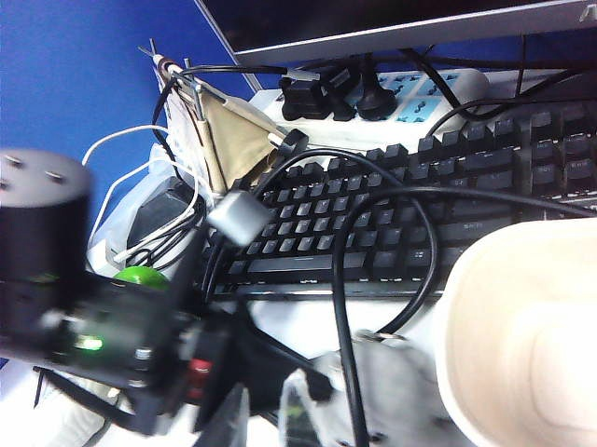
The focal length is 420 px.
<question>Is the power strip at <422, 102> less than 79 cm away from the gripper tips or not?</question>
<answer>Yes</answer>
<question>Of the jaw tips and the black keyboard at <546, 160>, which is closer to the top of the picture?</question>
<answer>The black keyboard at <546, 160></answer>
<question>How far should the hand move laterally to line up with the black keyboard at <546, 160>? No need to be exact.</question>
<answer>Right 16 cm</answer>
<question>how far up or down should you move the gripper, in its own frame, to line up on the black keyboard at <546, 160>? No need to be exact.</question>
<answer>Down 3 cm</answer>
